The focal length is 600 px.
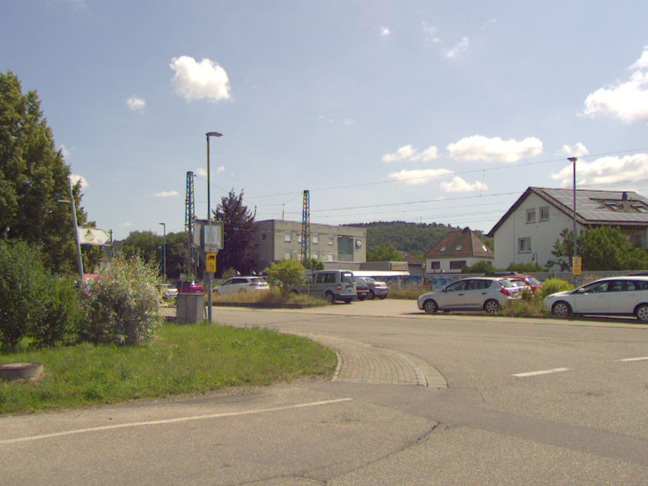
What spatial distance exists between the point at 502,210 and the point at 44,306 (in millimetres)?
58502

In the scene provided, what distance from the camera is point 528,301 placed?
24312 millimetres

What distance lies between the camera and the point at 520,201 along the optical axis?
210 feet

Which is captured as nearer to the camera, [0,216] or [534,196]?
[0,216]

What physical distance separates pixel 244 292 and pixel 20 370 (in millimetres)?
26599

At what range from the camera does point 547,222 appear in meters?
60.6

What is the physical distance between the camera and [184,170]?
53.7 metres

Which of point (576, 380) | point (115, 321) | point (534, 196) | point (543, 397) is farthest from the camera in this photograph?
point (534, 196)

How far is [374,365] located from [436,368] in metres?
1.09

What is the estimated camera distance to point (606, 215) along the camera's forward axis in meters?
58.0

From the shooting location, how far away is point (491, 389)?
9.10 metres

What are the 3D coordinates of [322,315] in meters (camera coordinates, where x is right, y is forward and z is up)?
(-0.11, 24.48, -2.82)

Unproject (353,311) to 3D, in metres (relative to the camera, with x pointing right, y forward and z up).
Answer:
(1.20, 26.55, -2.88)

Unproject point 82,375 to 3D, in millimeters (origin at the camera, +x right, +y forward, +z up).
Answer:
(-3623, 8569, -1911)

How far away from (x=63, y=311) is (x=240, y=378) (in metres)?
5.94

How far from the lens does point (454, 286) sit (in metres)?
26.4

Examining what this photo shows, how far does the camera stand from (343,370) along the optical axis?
10380mm

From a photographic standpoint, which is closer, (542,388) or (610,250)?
(542,388)

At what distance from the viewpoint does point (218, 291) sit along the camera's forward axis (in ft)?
120

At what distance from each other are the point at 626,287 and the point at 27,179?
25.7 metres

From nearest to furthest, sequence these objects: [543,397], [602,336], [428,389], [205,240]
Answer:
[543,397], [428,389], [602,336], [205,240]

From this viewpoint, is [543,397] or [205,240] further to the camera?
[205,240]

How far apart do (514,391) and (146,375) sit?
540cm
